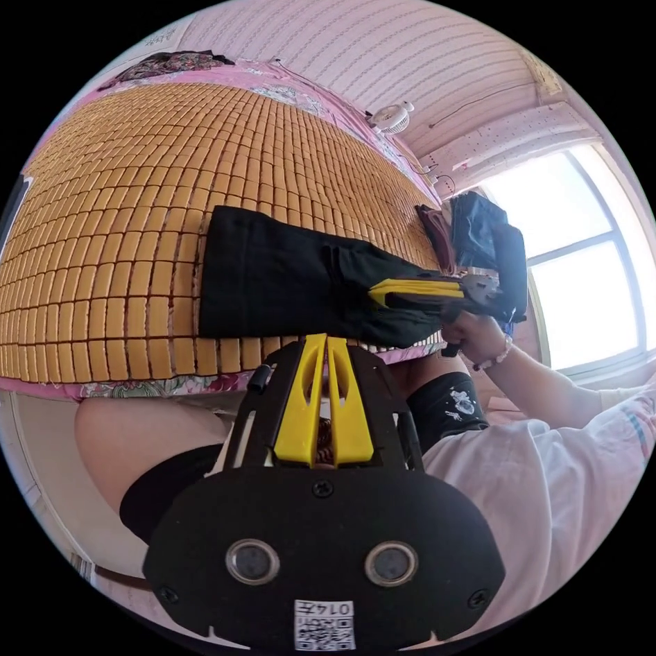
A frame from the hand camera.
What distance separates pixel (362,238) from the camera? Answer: about 35.8 cm
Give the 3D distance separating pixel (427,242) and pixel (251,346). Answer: about 66.5 cm
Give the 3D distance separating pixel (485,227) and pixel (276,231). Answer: about 68.4 cm
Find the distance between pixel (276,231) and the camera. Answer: about 20.7 cm
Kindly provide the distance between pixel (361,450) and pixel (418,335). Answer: about 34.9 cm
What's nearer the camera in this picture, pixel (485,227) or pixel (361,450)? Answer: pixel (361,450)
